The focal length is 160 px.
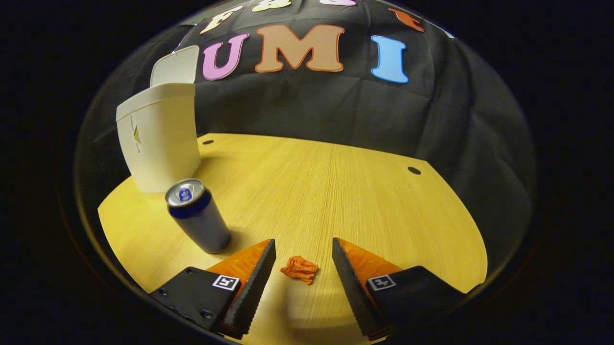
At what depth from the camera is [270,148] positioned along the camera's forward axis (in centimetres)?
50.5

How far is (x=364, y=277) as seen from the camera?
8.1 cm

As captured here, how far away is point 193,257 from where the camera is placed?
0.16 metres

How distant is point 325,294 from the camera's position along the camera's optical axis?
0.459 feet

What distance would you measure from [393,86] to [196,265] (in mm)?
772

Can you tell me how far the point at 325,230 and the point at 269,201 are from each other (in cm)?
11.4

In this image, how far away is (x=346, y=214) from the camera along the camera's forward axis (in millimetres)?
261

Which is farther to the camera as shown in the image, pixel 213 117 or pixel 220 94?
pixel 213 117

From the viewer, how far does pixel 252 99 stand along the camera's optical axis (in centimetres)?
53.9

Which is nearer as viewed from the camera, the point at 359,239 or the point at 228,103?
the point at 359,239

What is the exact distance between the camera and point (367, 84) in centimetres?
42.6

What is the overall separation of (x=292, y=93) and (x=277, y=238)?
0.57 m

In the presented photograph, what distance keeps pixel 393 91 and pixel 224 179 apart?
651 mm

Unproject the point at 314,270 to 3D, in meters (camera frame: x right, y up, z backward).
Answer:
(0.014, -0.111, -0.164)

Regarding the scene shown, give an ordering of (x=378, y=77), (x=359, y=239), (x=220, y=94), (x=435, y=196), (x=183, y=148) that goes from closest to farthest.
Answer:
1. (x=359, y=239)
2. (x=183, y=148)
3. (x=435, y=196)
4. (x=378, y=77)
5. (x=220, y=94)

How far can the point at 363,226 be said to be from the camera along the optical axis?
9.37 inches

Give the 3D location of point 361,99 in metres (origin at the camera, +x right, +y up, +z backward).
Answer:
(0.216, 0.367, -0.471)

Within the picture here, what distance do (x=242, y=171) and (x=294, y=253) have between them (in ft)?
0.86

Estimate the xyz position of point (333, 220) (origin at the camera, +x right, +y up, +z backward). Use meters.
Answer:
(0.050, -0.060, -0.249)

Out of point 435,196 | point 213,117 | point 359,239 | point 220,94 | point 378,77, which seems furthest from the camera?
point 213,117

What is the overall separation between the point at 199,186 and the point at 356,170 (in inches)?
14.73

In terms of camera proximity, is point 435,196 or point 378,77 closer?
point 435,196

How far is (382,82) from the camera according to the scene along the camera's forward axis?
403 mm
